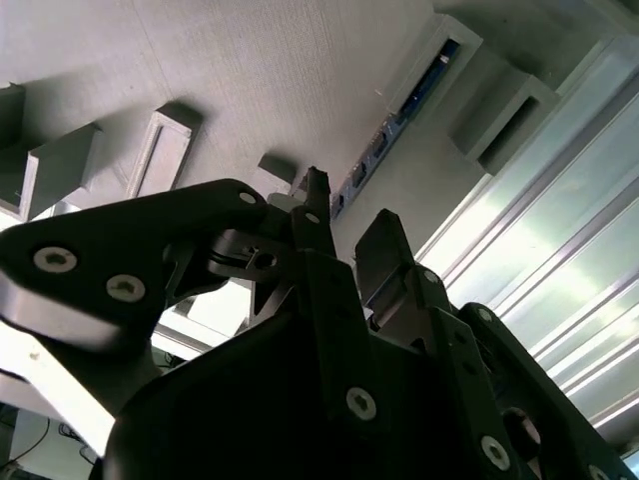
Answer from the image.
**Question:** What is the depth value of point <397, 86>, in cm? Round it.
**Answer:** 15 cm

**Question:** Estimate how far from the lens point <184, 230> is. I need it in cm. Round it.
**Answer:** 9 cm

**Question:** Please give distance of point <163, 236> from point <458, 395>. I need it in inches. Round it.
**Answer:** 3 in

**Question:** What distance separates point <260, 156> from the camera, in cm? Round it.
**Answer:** 18 cm

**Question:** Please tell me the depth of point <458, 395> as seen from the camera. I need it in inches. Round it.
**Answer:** 3 in

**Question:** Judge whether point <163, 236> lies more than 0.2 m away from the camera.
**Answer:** Nope

